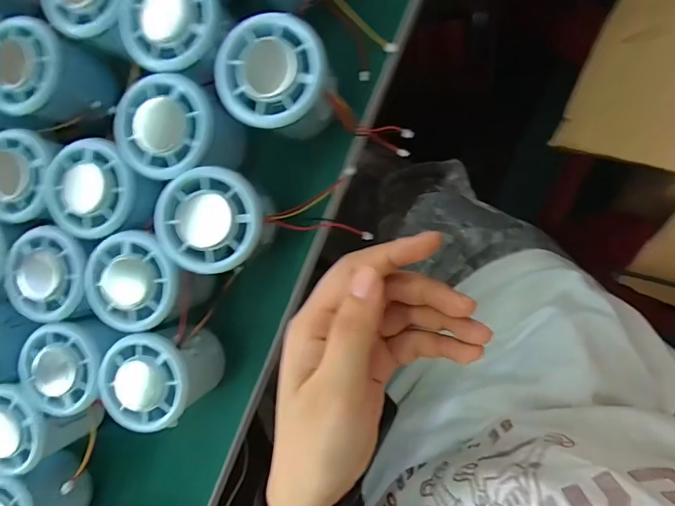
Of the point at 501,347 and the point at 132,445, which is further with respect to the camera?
the point at 501,347

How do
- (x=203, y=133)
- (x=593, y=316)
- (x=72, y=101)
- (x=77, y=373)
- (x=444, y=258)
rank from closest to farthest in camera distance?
(x=203, y=133) → (x=77, y=373) → (x=72, y=101) → (x=593, y=316) → (x=444, y=258)

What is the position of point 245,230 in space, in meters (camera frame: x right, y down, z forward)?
(-0.050, -0.012, 0.240)

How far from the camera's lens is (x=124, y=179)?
0.253m

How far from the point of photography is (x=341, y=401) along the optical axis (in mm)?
192

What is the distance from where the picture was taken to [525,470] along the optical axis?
245 mm

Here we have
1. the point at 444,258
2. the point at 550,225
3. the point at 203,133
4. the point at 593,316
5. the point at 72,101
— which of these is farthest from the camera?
the point at 550,225

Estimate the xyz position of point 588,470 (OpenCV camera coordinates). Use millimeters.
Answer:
(127, 110, 225)

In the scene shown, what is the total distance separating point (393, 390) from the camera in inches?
15.94

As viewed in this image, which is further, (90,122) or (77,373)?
(90,122)

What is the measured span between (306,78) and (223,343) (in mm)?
182

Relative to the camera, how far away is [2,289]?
0.280 meters

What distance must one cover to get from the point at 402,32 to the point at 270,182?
0.408 ft

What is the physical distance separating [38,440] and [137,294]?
0.387ft

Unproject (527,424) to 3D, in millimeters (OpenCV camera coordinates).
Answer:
(124, 112, 292)

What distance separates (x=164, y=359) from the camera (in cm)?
25.6

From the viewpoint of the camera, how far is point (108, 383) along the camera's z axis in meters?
0.261

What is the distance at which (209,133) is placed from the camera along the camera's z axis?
243 mm

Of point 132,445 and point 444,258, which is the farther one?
point 444,258

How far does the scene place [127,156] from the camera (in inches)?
9.90

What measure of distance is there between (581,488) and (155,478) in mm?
269

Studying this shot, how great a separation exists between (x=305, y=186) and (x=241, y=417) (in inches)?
6.42

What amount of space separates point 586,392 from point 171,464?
0.292 m
